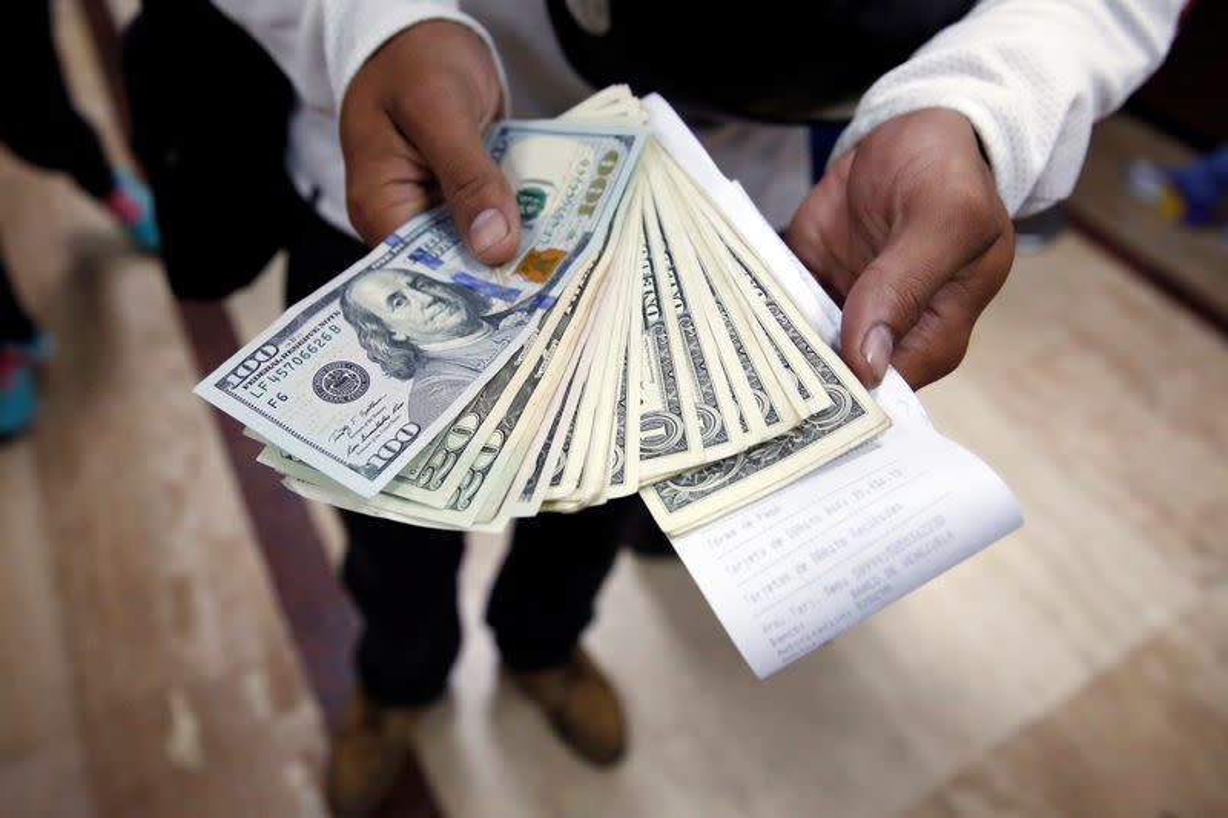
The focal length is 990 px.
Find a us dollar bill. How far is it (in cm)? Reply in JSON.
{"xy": [425, 315], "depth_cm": 31.4}
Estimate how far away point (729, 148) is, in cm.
35.7
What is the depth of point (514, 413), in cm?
29.8
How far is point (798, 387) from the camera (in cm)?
29.3
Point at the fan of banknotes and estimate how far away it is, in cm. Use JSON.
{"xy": [551, 350], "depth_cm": 30.8}
